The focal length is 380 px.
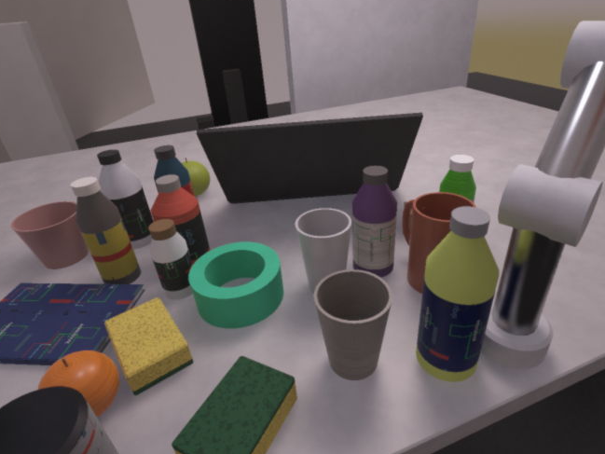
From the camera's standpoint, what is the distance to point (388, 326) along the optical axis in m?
0.442

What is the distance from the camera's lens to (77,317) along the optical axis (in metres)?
0.485

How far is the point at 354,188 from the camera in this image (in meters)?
0.713

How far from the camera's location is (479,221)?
30.0 centimetres

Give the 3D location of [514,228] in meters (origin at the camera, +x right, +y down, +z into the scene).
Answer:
(0.192, 0.002, 0.337)

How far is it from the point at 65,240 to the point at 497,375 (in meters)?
0.593

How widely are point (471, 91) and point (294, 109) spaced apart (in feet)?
2.156

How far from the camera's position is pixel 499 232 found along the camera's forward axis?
1.913 feet

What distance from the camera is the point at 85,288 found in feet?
1.748

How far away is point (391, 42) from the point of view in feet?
4.877

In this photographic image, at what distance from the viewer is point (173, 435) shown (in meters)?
0.354

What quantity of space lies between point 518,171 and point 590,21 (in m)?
0.143

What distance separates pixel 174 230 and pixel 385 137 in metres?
0.335

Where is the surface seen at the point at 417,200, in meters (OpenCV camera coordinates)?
(0.142, -0.032, 0.463)
